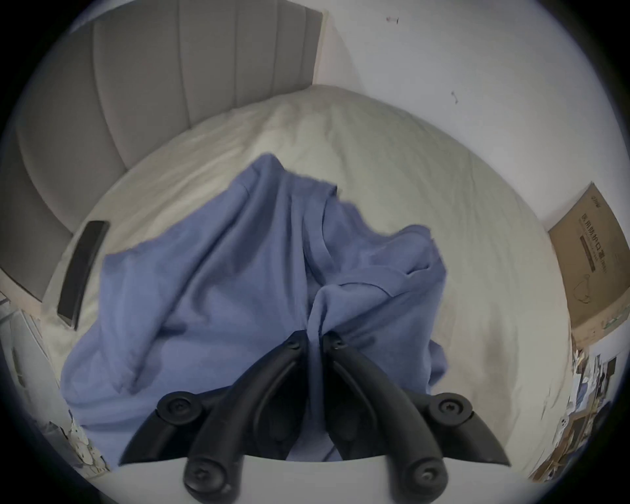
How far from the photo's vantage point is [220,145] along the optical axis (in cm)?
24.9

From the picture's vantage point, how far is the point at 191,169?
0.215m

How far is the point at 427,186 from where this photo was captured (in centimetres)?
27.0

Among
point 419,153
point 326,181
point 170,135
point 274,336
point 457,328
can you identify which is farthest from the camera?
point 419,153

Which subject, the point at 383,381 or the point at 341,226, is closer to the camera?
the point at 383,381

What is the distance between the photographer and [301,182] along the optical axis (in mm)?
200

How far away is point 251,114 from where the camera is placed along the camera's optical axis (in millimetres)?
327

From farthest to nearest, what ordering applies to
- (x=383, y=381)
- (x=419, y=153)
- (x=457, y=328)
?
(x=419, y=153), (x=457, y=328), (x=383, y=381)

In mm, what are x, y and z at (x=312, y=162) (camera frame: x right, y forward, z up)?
(-4, 245, 128)

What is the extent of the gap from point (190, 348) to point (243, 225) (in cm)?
11.1

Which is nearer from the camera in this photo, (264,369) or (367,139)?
(264,369)

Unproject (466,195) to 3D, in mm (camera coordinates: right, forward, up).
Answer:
(311, 291, 119)

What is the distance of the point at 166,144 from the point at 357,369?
1.476 ft

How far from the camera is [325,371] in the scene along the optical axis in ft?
0.271

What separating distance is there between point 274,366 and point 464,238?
0.976ft

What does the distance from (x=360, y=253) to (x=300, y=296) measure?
6.6 centimetres

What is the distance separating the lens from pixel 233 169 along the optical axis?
0.219 m

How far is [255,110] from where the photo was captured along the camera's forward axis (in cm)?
34.5

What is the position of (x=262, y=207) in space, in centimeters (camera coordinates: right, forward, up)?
(-5.0, 17.0, 4.3)

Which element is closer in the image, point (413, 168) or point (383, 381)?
point (383, 381)

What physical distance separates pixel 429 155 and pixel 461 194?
0.423 feet

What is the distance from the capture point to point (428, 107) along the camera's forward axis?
52.1cm

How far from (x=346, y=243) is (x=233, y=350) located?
128 millimetres
